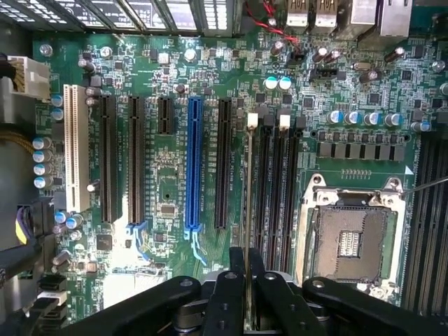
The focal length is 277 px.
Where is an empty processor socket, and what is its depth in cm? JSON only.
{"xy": [350, 241], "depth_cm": 20.2}
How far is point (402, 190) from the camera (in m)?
0.198
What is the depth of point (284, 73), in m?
0.190
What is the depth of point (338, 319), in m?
0.092
